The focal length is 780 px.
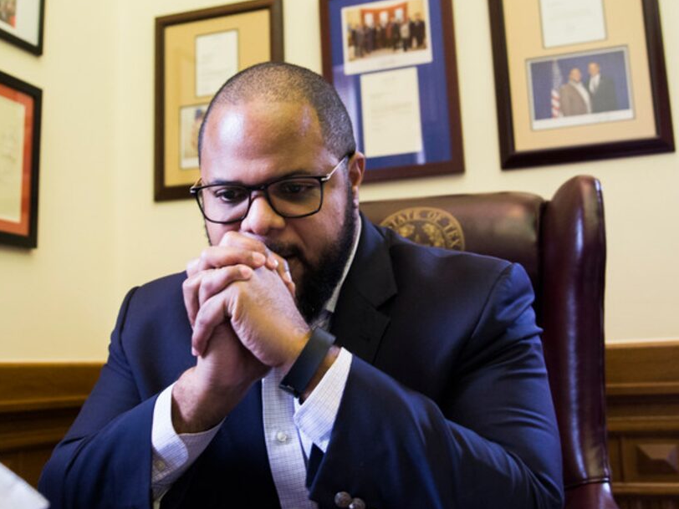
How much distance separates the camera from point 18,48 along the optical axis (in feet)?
7.35

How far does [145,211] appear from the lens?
2674 mm

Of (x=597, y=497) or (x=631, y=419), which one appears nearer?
(x=597, y=497)

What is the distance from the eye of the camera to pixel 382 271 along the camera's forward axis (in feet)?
4.57

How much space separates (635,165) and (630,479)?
0.86m

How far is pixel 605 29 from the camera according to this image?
2.28 m

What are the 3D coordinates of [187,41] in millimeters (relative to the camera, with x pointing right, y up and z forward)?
(-529, 742, 2697)

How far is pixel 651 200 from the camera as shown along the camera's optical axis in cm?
220

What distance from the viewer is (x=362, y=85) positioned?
2.47 m

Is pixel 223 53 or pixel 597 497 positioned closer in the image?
pixel 597 497

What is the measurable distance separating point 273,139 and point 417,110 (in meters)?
1.16

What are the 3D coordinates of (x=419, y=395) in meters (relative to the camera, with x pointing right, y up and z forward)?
(0.11, -0.19, 1.04)

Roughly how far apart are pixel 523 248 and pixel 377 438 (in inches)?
31.9

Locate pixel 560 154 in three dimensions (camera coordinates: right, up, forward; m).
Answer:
(0.63, 0.29, 2.26)

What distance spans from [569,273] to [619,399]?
0.71 metres

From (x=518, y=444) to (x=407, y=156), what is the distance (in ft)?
4.55

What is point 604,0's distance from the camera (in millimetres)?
2291

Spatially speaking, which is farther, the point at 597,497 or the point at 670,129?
the point at 670,129

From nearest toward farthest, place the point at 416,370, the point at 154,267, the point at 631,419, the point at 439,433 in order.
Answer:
the point at 439,433 → the point at 416,370 → the point at 631,419 → the point at 154,267

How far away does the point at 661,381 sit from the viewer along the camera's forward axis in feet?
6.86

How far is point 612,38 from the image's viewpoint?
7.46 ft

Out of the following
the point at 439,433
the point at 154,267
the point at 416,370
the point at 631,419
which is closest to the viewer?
the point at 439,433

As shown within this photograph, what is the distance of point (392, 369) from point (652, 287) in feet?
3.90
